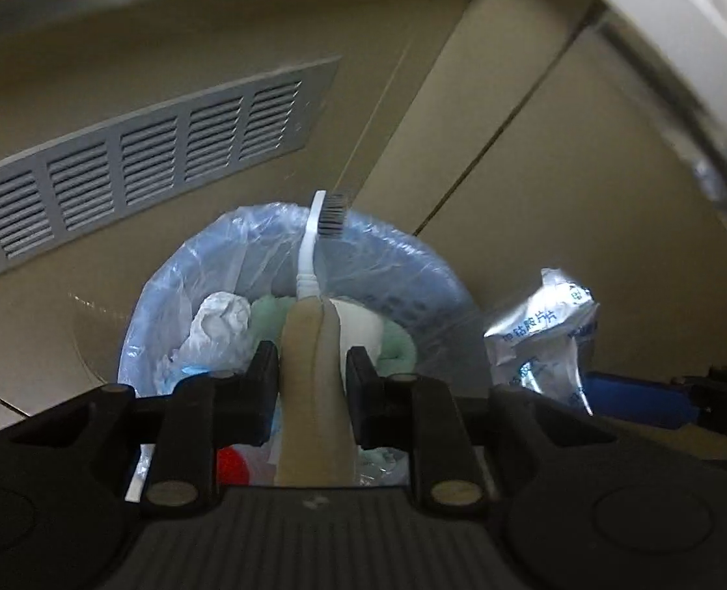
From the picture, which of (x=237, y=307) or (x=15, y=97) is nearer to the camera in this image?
(x=15, y=97)

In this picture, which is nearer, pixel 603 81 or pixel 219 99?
pixel 219 99

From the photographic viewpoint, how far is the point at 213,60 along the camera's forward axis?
0.19 meters

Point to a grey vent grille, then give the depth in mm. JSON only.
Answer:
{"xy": [131, 169], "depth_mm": 224}

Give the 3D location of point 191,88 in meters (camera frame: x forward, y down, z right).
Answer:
(0.201, -0.095, -0.079)

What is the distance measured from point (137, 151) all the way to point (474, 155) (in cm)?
23.9

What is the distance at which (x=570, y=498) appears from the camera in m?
0.06

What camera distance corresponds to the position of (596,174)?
0.28 meters

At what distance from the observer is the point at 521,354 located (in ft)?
0.67

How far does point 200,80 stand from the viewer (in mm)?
201

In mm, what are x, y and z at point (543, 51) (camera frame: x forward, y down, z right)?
(262, -147, 117)

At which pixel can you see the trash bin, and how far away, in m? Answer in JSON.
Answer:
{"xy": [406, 273], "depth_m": 0.354}

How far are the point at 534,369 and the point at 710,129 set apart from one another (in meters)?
0.16

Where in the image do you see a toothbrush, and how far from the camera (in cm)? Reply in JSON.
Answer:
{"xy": [311, 345], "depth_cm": 16.1}

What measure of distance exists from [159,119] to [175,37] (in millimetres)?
48

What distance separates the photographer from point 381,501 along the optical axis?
6.4 cm

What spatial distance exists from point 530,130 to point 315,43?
0.16 m

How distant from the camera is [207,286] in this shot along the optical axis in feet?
1.02

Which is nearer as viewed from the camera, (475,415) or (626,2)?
(475,415)

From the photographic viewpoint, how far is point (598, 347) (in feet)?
1.09
